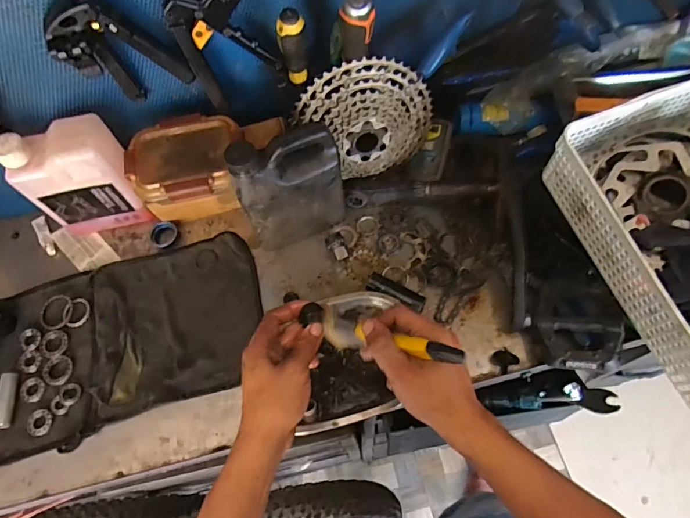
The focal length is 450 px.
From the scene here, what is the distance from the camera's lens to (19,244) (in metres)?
0.685

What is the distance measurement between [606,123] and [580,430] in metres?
1.017

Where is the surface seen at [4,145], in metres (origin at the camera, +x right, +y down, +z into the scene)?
(-0.394, -0.132, 0.522)

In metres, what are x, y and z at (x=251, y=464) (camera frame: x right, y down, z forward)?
(-0.080, 0.175, 0.384)

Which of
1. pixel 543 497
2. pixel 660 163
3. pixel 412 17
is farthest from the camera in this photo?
pixel 412 17

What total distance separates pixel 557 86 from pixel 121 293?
67.4 centimetres

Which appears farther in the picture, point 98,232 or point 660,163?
point 98,232

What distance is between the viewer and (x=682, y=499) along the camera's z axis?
1.200 metres

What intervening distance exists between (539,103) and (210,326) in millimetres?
572

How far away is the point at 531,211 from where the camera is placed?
62.0 centimetres

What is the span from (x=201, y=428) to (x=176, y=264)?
0.231 m

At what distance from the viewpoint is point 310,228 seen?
649 millimetres

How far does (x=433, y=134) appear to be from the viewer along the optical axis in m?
0.658

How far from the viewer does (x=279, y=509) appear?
690mm

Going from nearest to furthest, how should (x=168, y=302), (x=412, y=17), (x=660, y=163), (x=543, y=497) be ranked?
(x=543, y=497) < (x=660, y=163) < (x=412, y=17) < (x=168, y=302)

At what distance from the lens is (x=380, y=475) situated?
1.288 m

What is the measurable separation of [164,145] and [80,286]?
24.8 centimetres

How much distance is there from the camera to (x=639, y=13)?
1.581 ft

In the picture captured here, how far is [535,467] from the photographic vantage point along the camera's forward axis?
37.4 centimetres

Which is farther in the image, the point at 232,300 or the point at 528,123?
the point at 528,123

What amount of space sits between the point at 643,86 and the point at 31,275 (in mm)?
964

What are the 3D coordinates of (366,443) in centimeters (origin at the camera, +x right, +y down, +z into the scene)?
(5.5, 48.4, 117.7)

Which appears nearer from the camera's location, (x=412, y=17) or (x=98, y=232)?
(x=412, y=17)
